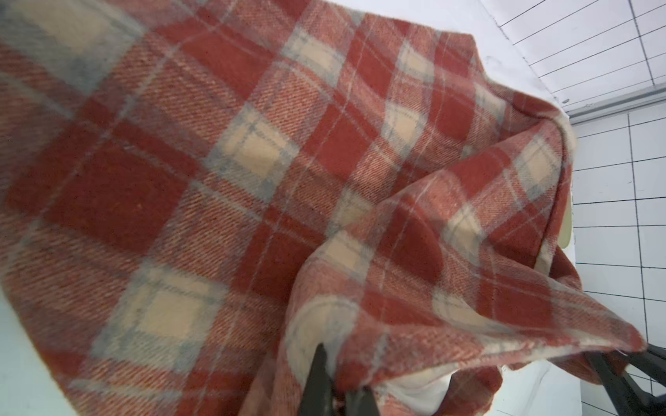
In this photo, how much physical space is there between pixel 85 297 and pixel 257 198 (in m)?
0.085

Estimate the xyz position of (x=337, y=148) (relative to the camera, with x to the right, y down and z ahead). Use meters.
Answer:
(0.003, -0.040, 0.190)

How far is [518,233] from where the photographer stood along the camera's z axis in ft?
0.774

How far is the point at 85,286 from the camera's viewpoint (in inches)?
4.45

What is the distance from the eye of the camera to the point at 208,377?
135mm

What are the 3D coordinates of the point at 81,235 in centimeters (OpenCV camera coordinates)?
(-10.8, 1.1, 11.3)

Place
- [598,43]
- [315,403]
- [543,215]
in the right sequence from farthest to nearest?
[598,43], [543,215], [315,403]

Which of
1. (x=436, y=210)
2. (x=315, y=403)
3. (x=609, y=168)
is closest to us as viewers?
(x=315, y=403)

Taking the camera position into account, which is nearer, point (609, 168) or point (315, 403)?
point (315, 403)

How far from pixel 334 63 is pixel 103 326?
0.200 meters

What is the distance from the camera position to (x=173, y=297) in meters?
0.130

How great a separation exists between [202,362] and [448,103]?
27.8 cm

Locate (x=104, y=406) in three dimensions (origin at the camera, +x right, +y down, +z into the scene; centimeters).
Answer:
(-9.9, 8.0, 11.5)

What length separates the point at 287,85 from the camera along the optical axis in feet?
0.564

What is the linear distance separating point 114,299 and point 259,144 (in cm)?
9.9

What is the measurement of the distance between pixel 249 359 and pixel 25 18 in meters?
0.178

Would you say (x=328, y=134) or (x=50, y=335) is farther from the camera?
(x=328, y=134)

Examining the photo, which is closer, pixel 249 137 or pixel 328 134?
pixel 249 137

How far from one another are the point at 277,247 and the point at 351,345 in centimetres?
9.0

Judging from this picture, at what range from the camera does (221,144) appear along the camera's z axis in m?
0.146

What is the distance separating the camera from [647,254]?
1.716 ft

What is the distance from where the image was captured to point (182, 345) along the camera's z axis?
0.428 ft

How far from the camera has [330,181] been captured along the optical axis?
185 mm
